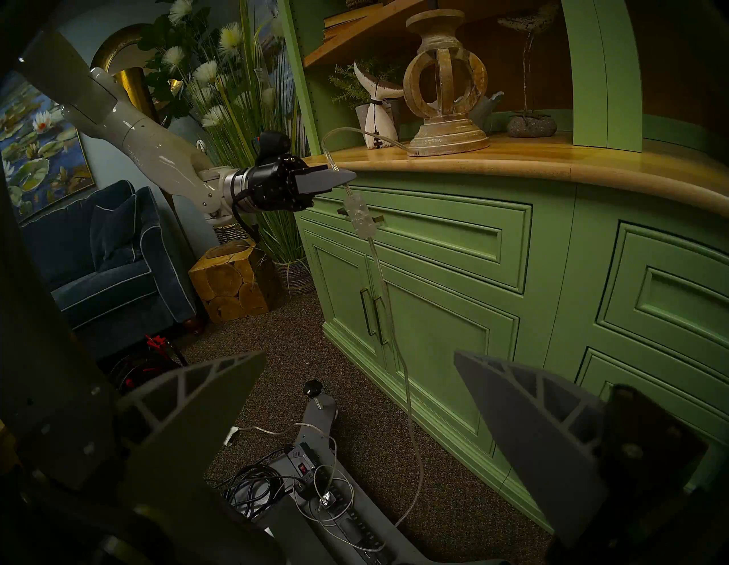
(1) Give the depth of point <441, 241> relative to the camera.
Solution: 49.0 cm
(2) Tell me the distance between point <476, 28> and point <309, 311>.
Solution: 137.6 cm
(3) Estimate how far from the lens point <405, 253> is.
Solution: 58.7 cm
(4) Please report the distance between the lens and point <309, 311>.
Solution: 152.8 cm
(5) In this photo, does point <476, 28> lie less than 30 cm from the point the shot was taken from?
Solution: nope
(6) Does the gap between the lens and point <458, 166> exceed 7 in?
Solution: yep
